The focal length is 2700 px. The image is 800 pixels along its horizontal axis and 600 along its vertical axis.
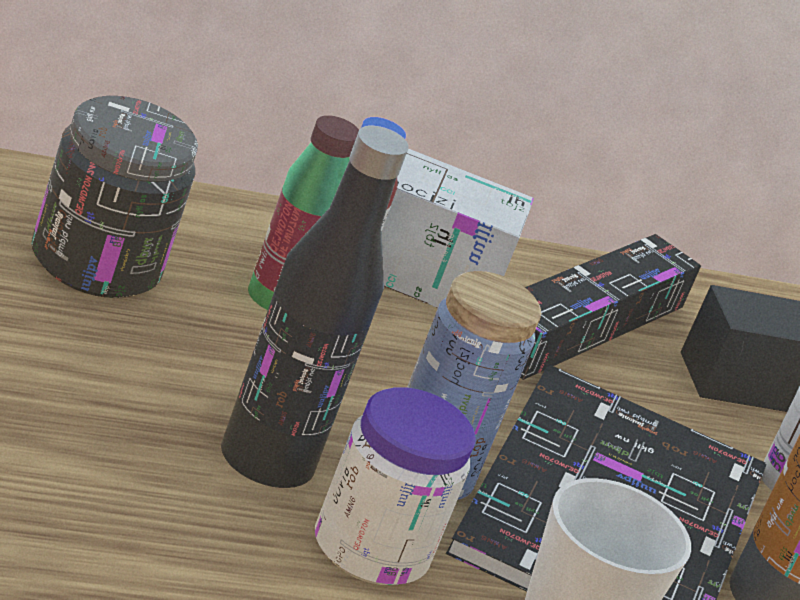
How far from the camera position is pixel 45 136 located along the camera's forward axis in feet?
7.179

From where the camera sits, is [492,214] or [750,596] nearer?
[750,596]

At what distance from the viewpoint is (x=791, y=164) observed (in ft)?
7.705

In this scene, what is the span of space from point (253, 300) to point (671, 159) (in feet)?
2.092

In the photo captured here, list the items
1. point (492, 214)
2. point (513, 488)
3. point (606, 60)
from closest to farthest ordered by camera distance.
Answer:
point (513, 488) → point (492, 214) → point (606, 60)

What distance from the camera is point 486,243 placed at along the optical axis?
182.4cm

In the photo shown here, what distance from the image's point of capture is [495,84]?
2.242 meters

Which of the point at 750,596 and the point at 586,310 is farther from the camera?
the point at 586,310

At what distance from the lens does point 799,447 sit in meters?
1.629

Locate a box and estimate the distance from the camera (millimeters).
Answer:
[607, 299], 1859 millimeters

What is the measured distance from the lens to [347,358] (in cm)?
158.3

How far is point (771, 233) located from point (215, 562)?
971 mm

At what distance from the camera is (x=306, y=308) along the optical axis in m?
1.559

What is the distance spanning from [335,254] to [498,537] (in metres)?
0.212

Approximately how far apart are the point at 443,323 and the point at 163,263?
9.06 inches

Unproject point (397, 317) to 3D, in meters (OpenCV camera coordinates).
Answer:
(-0.002, 0.012, 1.829)

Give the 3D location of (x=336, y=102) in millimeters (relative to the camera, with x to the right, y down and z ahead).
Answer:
(-52, -163, 2223)

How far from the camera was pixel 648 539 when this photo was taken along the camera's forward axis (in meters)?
1.543
